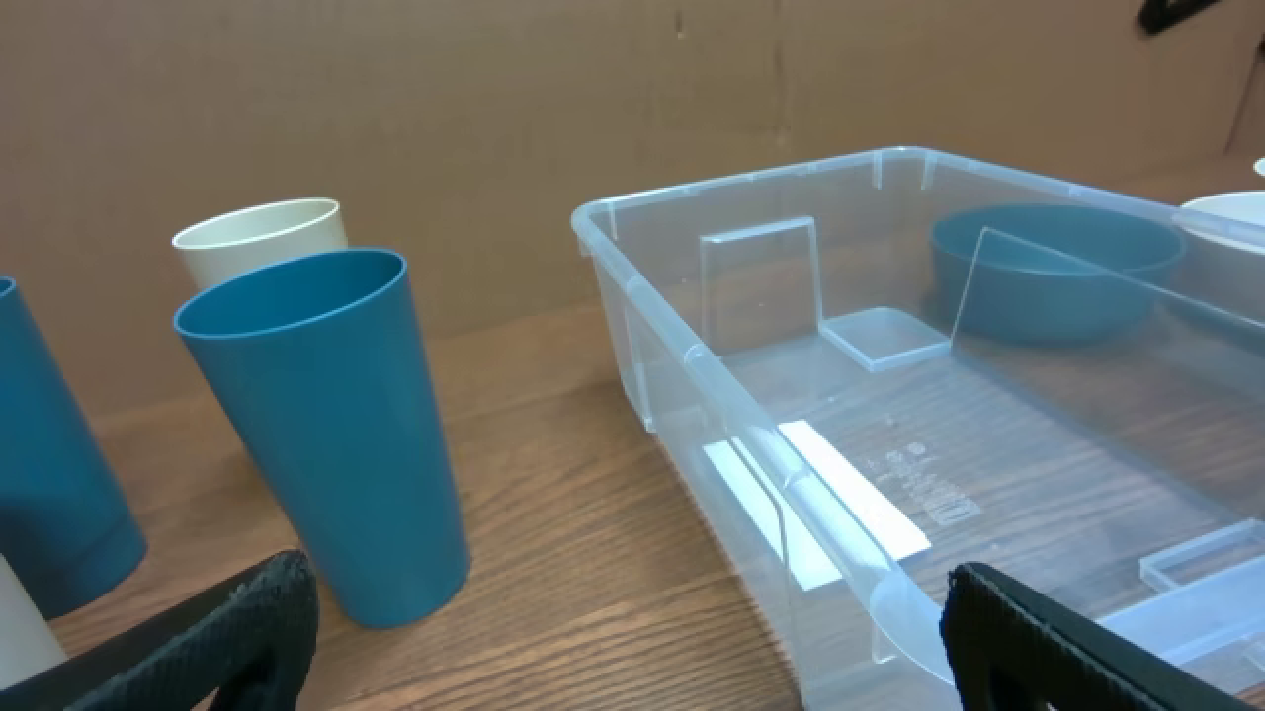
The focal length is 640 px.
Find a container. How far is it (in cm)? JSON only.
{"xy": [898, 443], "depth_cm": 38.8}
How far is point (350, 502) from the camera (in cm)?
27.1
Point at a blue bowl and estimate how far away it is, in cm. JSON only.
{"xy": [1060, 295], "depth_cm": 36.6}
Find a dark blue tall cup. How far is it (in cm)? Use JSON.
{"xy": [301, 334], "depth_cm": 22.9}
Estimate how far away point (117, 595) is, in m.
0.353
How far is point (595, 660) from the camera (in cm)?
28.5
